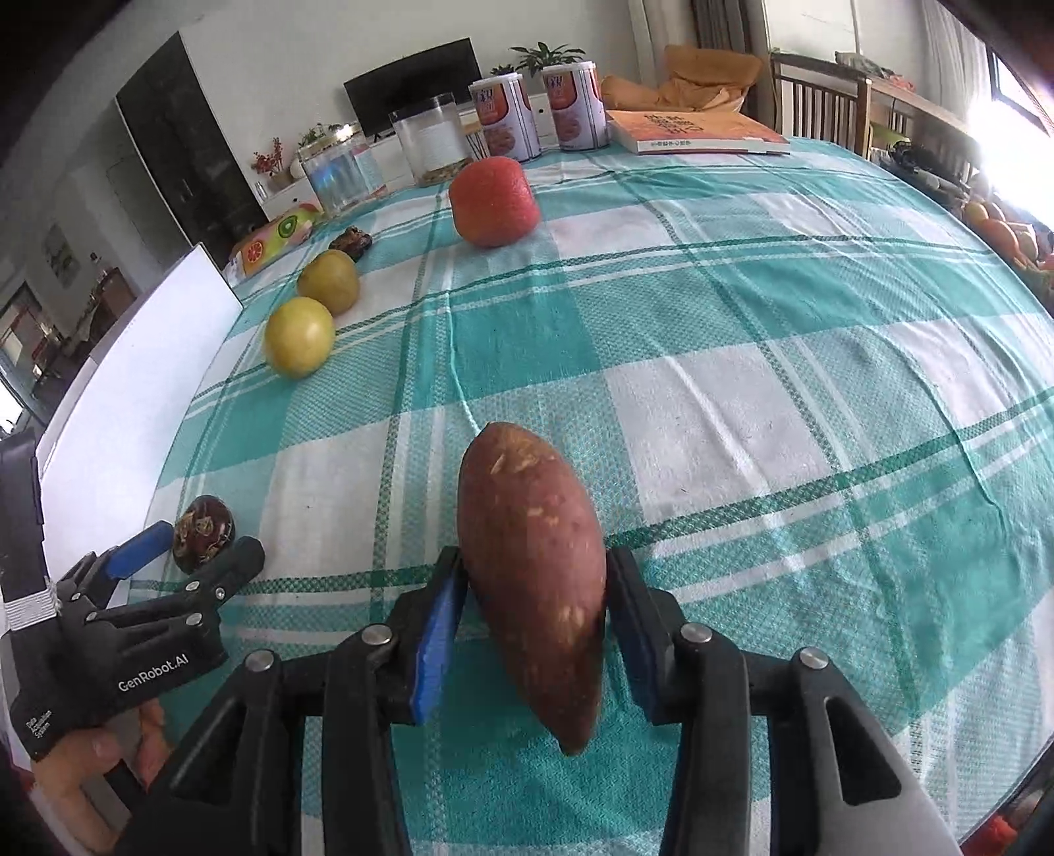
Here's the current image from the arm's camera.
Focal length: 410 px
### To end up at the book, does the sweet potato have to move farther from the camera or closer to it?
Farther

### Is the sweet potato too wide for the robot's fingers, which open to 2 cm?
Yes

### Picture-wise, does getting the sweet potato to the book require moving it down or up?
Up

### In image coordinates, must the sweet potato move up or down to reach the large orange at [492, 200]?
Up

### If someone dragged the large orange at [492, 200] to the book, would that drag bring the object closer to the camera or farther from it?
Farther

